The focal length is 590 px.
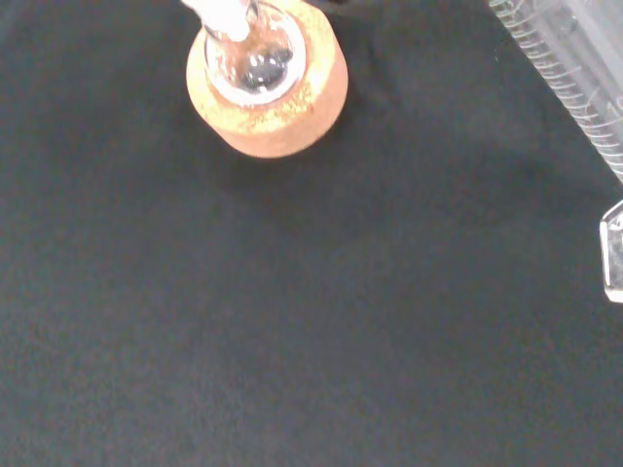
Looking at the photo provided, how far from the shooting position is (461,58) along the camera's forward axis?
0.998 feet

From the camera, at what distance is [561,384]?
255 mm

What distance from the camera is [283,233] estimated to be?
1.006 ft

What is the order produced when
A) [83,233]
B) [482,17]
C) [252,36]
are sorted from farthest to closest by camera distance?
[83,233] → [482,17] → [252,36]

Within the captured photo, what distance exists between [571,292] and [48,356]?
267 mm

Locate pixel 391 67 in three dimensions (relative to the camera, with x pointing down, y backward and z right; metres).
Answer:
(-0.088, -0.313, 0.041)

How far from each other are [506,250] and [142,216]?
0.633 feet

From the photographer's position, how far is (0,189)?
0.362 m

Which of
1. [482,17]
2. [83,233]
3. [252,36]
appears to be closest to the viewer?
[252,36]

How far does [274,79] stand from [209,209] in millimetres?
80

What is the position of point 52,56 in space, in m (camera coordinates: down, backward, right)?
(-0.112, -0.377, -0.165)

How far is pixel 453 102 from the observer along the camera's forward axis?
30.0 centimetres

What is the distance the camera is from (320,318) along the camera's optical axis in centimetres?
29.0

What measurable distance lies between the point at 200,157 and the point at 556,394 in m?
0.214

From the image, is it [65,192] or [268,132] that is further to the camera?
[65,192]

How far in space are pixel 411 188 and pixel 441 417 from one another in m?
0.109

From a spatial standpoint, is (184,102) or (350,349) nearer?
(350,349)

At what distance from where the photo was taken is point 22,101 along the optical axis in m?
0.374

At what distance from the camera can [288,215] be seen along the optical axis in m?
0.308

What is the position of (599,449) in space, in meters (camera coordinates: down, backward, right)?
(0.088, -0.245, 0.116)

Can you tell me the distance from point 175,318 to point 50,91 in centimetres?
17.1

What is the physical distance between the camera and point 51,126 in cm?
36.4

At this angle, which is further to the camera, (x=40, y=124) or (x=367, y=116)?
(x=40, y=124)
